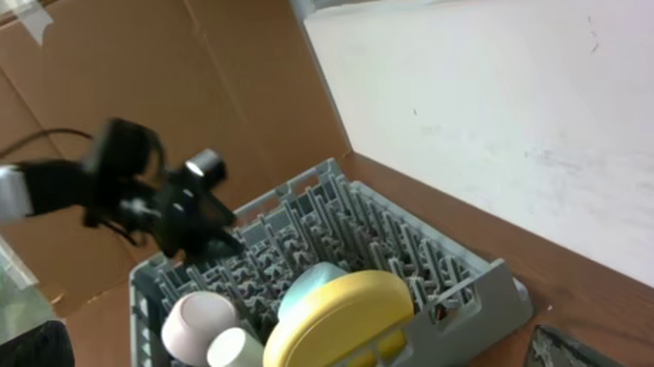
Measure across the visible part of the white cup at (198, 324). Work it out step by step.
Real span: about 11.0 cm
Edge pixels: (175, 357), (219, 295)
Apparent span = sqrt((219 - 175)^2 + (357 - 295)^2) = 76 px
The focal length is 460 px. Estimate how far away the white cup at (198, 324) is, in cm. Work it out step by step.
Depth = focal length * real span / apparent span = 460 * 11.0 / 76 = 66.6 cm
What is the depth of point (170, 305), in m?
0.86
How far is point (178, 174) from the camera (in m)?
0.55
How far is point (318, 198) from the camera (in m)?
0.92
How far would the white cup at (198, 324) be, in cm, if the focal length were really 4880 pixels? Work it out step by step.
Depth = focal length * real span / apparent span = 4880 * 11.0 / 76 = 706.3 cm
